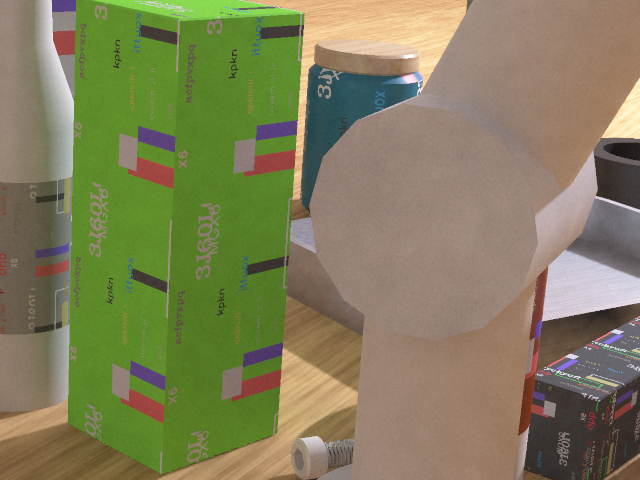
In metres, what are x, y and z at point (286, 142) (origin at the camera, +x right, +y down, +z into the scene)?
(-0.015, -0.044, 0.631)

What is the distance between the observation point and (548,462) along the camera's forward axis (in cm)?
64.7

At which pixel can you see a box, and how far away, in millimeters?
(181,223), 596 millimeters

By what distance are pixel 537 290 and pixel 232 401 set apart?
0.157 meters

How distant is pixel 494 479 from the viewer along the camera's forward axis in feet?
1.650

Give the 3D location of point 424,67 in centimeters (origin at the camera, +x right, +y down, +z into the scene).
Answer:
(13.4, -22.2, 179.4)

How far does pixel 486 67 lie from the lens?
0.453 m

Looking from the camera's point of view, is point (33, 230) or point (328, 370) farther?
point (328, 370)

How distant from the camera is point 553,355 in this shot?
76.8 centimetres

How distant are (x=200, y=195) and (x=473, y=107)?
6.95 inches

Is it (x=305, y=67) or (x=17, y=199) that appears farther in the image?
(x=305, y=67)

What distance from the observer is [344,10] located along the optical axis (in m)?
2.314

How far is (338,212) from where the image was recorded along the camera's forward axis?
0.470m

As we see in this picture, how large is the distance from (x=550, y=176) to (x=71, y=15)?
0.352m

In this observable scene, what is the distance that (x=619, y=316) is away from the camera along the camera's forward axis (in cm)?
79.1

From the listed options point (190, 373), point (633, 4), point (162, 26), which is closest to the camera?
point (633, 4)

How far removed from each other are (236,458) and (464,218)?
9.38 inches

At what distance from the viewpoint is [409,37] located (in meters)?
2.055
